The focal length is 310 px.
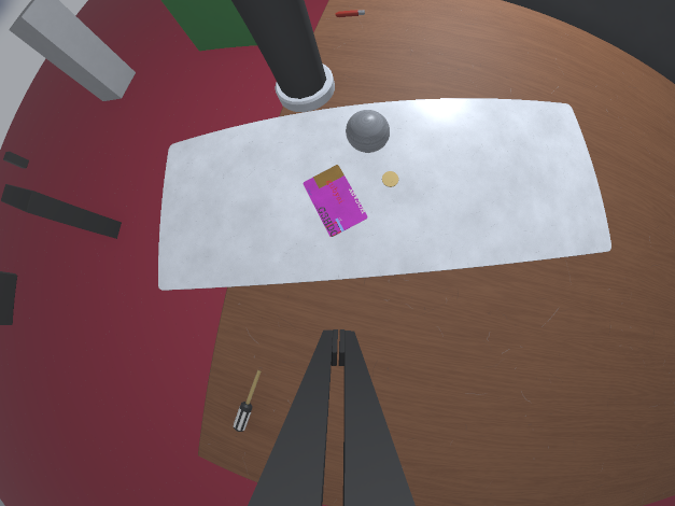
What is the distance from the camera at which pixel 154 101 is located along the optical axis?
1.390 meters

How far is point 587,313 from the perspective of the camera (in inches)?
12.54

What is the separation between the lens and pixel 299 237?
0.390 m

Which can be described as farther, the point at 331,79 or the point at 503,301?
the point at 331,79

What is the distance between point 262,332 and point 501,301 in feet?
1.011

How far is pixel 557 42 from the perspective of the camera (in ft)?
1.263

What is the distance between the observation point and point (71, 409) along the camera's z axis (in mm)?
1183

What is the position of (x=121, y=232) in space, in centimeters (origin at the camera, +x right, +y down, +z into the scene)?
(-109.2, -10.7, 127.4)

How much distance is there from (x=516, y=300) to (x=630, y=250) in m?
0.234

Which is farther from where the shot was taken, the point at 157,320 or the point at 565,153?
the point at 157,320

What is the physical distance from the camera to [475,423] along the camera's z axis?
322mm

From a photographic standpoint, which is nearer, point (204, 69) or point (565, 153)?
point (565, 153)

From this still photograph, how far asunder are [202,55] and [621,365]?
6.862 ft

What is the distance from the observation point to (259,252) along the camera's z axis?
15.52 inches

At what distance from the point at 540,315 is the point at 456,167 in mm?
226

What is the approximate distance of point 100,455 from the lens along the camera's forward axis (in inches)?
43.74

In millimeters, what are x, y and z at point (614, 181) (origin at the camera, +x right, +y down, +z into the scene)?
(440, -114, 336)
